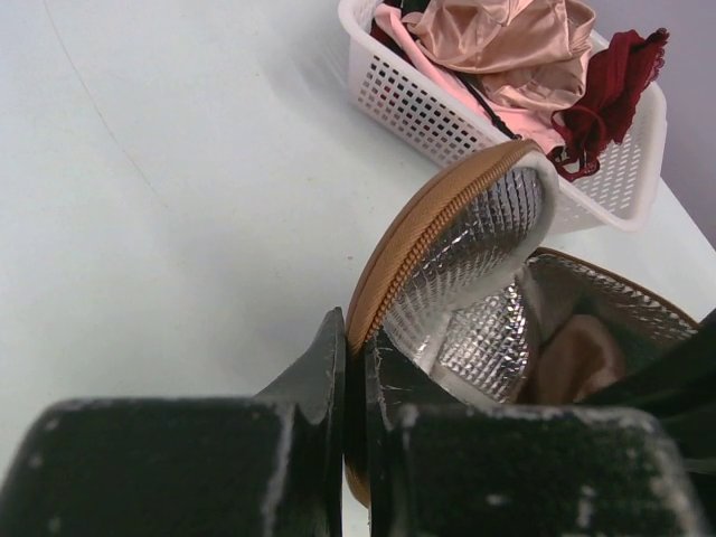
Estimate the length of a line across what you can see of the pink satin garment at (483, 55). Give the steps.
True size ≈ 15.7 cm
Endpoints: (427, 55), (589, 55)
Size in the image = 589 - 427 = 162 px
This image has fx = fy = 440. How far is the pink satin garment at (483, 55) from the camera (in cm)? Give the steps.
Distance = focal length · true size / size in the image = 440 · 15.7 / 162 = 42.6 cm
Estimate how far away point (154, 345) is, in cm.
31.9
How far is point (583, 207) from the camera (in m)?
0.40
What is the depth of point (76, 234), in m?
0.33
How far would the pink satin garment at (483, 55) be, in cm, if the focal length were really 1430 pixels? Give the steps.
Distance = focal length · true size / size in the image = 1430 · 15.7 / 162 = 138.6 cm
